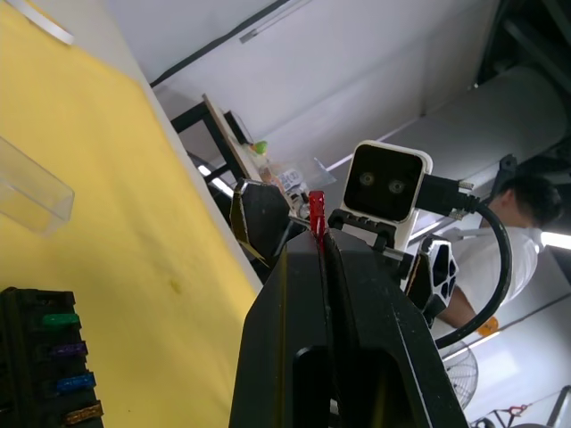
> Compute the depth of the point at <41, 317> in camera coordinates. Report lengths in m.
0.169 meters.
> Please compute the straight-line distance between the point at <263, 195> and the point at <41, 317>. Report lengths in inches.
4.9 inches.
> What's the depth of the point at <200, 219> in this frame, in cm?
57.0 centimeters.
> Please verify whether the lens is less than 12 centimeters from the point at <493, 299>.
No.
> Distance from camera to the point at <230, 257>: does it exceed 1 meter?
No.
